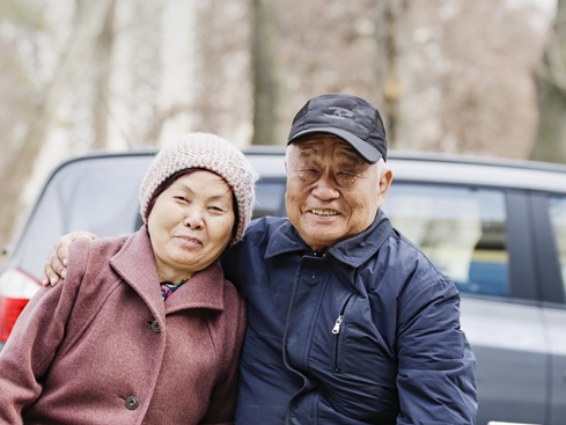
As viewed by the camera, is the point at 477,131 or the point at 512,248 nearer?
the point at 512,248

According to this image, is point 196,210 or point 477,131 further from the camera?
point 477,131

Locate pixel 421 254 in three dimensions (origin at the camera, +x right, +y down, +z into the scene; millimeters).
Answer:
(399, 120, 2954)

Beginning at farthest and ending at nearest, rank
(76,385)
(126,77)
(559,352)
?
(126,77) → (559,352) → (76,385)

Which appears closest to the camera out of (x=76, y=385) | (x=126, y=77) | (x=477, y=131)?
(x=76, y=385)

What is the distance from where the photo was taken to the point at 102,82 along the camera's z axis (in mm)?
24883

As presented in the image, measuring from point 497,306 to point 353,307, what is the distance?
180 cm

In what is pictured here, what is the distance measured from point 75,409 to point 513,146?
2579 centimetres

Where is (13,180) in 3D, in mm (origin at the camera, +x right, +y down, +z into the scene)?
(-5425, -654, 20143)

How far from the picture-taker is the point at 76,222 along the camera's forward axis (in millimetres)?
4176

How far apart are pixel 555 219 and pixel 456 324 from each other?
2034mm

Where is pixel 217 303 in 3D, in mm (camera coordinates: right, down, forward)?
(-190, 263, 2904)

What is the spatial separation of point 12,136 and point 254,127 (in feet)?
70.2

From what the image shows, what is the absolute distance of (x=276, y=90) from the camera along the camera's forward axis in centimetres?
1256

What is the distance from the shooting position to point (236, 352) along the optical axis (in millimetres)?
2971

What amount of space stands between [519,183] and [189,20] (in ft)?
97.1

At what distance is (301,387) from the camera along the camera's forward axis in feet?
9.28

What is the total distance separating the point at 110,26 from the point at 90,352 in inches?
916

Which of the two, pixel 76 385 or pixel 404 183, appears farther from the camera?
pixel 404 183

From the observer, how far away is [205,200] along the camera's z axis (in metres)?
2.91

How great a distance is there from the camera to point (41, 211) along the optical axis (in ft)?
14.1

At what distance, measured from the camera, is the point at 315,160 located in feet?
9.60

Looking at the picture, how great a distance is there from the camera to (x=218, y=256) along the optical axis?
300cm
